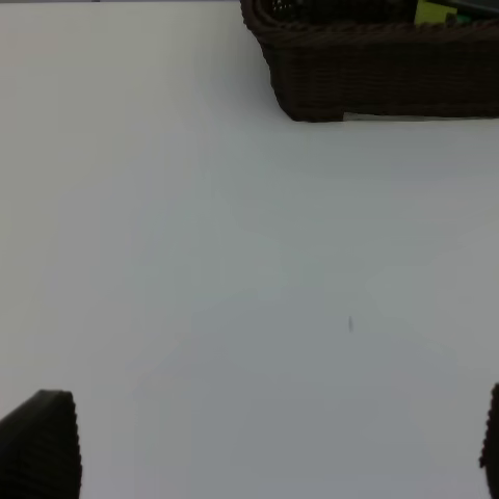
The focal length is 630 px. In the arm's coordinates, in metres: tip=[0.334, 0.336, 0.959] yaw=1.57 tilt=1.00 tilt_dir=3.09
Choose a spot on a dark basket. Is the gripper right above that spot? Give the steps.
Dark basket: pixel (424, 73)
Going straight down, the gripper lands: below the picture
Error right in the picture: about 0.144 m
Error up in the picture: about 0.352 m
Picture right, in the arm's axes = (cos(yaw), sin(yaw)) = (cos(1.57), sin(1.57)) = (0.001, 1.000)
Picture up, in the arm's axes = (-sin(yaw), cos(yaw)) = (-1.000, 0.001)
Move = error right * picture right + error up * picture up = 0.144 * (0.001, 1.000) + 0.352 * (-1.000, 0.001) = (-0.352, 0.144) m
New position = tip + move = (0.334, 0.336) + (-0.352, 0.144) = (-0.018, 0.480) m
Distance to move = sqrt((-0.352)^2 + 0.144^2) = 0.380 m
Lined up (within 0.02 m)? 0.380 >= 0.02, so no
